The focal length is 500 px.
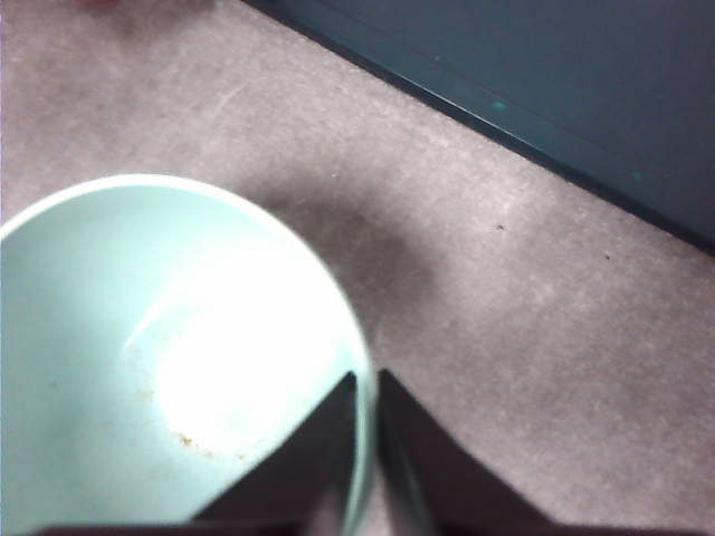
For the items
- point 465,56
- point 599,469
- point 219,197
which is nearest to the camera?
point 219,197

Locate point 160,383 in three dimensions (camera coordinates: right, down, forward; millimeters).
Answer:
(-69, 39, 170)

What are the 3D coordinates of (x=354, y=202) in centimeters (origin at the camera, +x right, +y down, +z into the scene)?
(-0.4, -2.2, 17.6)

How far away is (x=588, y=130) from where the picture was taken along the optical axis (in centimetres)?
16.5

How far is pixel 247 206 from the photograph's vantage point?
4.67 inches

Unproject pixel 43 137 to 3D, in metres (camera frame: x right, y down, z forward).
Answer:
(-0.125, -0.050, 0.195)

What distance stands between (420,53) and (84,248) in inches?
4.92

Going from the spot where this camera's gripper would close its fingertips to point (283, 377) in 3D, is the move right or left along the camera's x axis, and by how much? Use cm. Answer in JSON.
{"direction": "left", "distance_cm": 2.8}

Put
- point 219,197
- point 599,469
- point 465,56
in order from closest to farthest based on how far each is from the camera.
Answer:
point 219,197 → point 599,469 → point 465,56

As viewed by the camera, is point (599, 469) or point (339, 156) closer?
point (599, 469)

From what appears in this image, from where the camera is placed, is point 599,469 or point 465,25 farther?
point 465,25

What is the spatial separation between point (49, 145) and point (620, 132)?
0.206 metres

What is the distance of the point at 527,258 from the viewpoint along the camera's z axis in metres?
0.165

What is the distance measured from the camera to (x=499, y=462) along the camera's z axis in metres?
0.158

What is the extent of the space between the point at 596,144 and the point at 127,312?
0.527ft

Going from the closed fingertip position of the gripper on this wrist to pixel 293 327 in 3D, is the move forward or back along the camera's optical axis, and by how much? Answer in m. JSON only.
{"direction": "forward", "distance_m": 0.039}

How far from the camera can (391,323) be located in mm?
168

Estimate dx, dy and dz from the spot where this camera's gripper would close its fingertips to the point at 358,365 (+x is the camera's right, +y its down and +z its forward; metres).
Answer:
(-0.003, -0.008, -0.014)

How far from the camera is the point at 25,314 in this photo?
0.142 metres

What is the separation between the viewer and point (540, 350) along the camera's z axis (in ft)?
0.528

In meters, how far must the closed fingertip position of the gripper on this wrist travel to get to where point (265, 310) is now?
0.056

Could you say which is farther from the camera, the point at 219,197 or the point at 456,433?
the point at 456,433

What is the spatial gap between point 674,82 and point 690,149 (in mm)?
23

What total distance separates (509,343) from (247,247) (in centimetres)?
8.8

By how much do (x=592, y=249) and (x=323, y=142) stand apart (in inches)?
3.86

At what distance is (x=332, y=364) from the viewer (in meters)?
0.153

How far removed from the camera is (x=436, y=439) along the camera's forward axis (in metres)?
0.087
